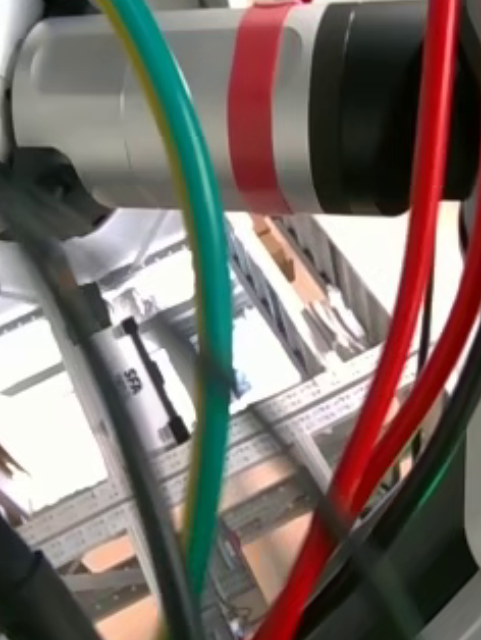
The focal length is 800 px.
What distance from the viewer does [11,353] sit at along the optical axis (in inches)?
145.83

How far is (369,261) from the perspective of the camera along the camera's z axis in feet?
12.020

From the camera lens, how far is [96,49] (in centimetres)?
36.7

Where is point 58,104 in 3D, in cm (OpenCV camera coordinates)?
(-8.4, -9.9, 37.0)

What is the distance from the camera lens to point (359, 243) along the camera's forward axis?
373.9 centimetres

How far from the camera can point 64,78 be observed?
14.48 inches

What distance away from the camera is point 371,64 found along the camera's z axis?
1.101ft

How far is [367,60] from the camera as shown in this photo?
1.105 ft

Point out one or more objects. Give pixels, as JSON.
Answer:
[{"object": "wire harness", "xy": [459, 90]}]

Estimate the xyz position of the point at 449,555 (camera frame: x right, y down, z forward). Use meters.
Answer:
(0.049, 0.055, 0.187)

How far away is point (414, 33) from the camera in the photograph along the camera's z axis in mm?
334
